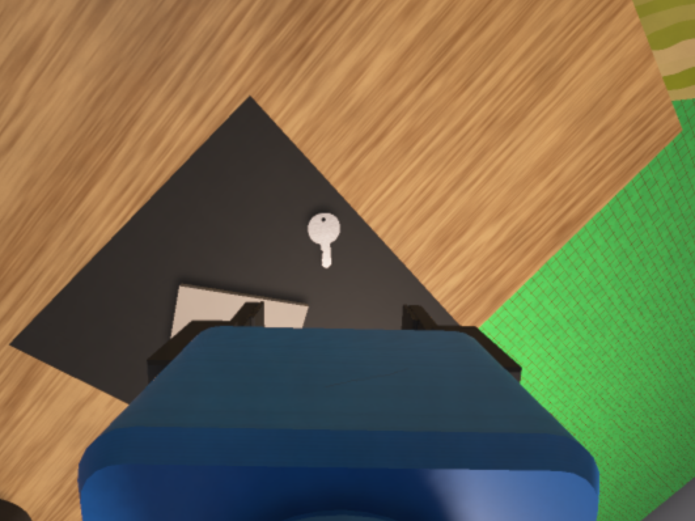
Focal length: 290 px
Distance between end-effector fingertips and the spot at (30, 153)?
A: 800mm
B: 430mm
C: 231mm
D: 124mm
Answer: C
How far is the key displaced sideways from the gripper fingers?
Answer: 7mm to the left
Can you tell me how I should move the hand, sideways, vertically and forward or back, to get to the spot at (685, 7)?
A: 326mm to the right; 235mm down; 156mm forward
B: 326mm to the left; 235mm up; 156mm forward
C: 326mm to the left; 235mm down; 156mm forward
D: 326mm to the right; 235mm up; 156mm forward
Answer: D
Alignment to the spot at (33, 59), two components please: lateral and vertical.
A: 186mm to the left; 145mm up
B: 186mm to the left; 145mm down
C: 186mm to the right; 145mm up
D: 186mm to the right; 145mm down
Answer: A
